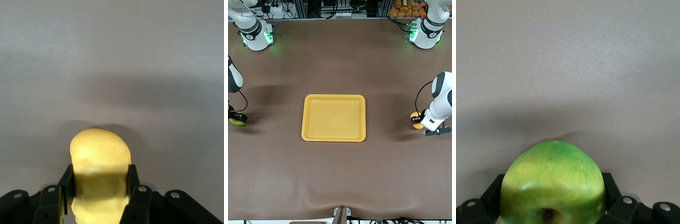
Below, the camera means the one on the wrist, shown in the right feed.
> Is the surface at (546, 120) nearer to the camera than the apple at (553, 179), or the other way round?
apple at (553, 179)
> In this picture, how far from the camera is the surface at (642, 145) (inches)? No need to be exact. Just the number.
7
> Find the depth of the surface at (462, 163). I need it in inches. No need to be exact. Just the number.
7
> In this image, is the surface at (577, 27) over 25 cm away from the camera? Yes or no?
No.
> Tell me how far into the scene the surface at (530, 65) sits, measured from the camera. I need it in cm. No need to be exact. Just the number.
16
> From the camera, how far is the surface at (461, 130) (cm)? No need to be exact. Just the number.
17
